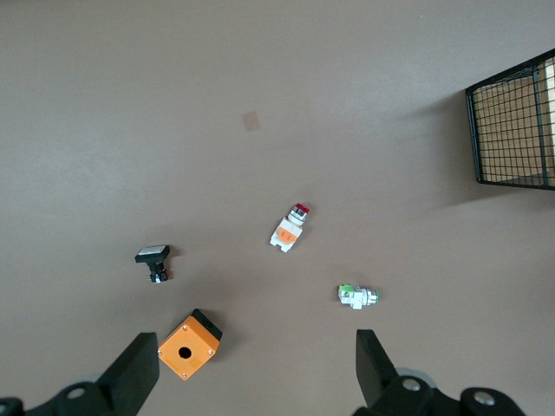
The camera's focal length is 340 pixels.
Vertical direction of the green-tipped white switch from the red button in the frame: down
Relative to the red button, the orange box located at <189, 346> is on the left in the image.
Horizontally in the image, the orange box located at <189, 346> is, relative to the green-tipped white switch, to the left.
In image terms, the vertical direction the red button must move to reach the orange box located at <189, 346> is down.
